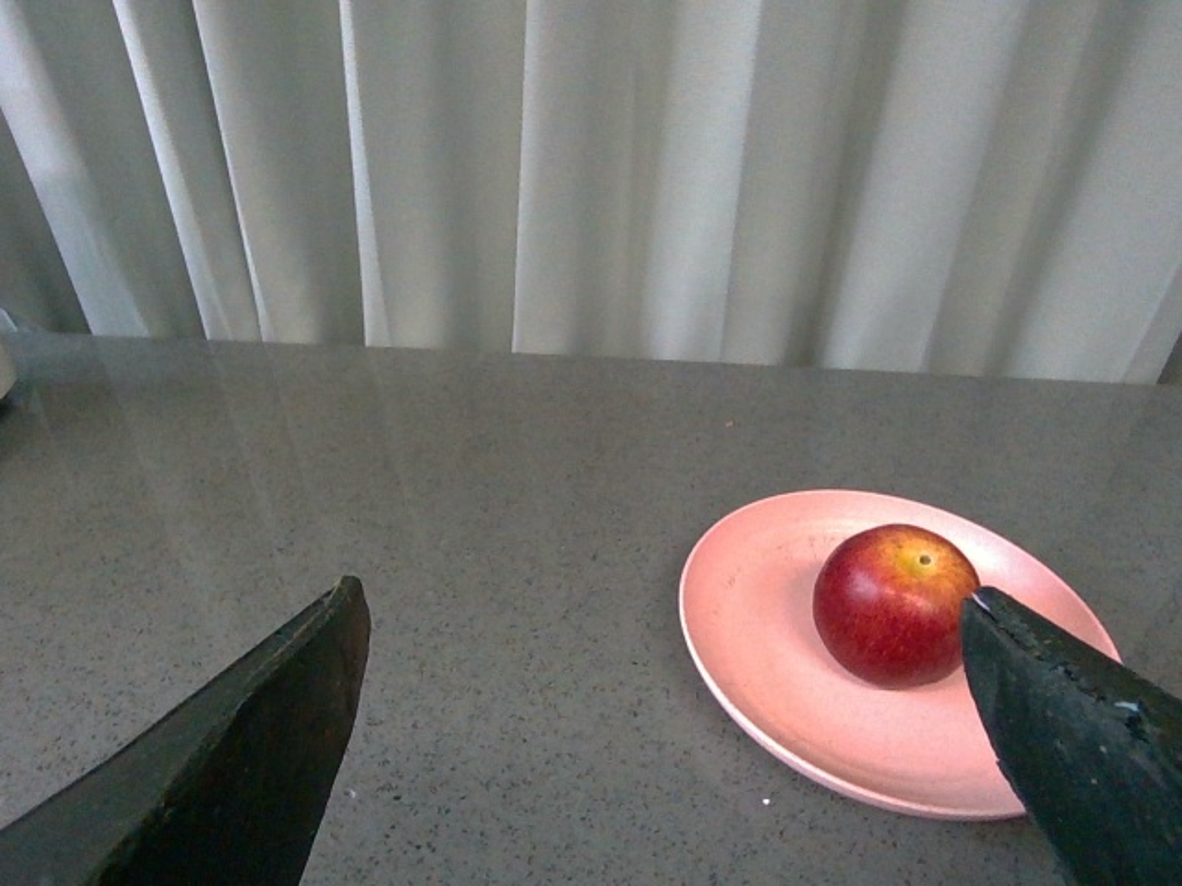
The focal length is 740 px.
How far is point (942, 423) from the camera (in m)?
0.63
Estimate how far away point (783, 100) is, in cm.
59.6
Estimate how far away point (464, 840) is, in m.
0.31
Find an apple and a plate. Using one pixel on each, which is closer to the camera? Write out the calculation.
Apple: pixel (892, 600), depth ≈ 35.0 cm
Plate: pixel (776, 663), depth ≈ 39.5 cm
Compare the depths: 35.0 < 39.5
Closer to the camera: apple
